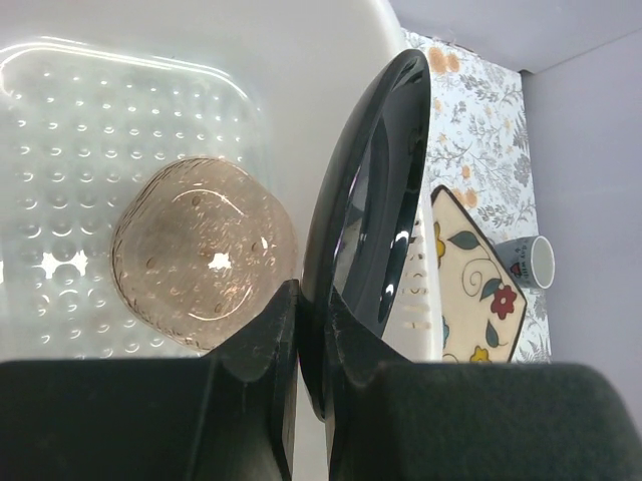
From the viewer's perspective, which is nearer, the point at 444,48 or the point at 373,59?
the point at 373,59

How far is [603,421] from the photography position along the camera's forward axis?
0.100 feet

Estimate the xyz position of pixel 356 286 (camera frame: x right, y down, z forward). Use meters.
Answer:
(0.022, 0.021, 0.198)

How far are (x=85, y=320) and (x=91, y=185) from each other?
0.095m

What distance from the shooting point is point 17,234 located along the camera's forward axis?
253 millimetres

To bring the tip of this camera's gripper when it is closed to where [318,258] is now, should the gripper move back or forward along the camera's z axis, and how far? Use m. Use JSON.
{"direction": "back", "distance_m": 0.045}

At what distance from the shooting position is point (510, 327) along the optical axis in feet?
1.503

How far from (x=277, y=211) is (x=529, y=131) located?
61.6cm

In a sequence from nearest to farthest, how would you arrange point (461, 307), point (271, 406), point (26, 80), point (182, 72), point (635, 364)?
1. point (271, 406)
2. point (26, 80)
3. point (182, 72)
4. point (461, 307)
5. point (635, 364)

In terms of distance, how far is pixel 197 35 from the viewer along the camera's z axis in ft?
0.993

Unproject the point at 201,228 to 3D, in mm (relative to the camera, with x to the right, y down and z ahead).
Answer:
(-93, -13, 326)

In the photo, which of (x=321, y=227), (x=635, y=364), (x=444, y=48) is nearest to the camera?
(x=321, y=227)

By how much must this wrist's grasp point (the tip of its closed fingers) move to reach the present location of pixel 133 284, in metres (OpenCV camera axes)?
(-0.131, 0.011, 0.139)

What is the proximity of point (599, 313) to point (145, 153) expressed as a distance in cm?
74.5

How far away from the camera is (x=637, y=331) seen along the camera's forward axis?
2.059 feet

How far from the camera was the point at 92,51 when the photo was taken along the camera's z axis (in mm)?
283

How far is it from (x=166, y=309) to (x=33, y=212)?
110 millimetres

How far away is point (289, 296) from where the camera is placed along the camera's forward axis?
0.126 m

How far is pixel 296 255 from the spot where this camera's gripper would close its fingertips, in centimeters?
20.9

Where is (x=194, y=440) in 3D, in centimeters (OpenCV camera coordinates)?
(-1.0, 1.7, 3.4)

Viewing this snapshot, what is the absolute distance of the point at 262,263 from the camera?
0.355 m

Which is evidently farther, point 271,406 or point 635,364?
point 635,364

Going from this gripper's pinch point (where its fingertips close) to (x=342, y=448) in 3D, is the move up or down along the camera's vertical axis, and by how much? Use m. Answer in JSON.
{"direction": "down", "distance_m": 0.017}

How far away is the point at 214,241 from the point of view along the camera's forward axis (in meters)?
0.332

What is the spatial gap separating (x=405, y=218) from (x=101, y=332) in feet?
0.733

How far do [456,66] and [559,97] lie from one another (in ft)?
0.850

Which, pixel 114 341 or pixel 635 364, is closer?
pixel 114 341
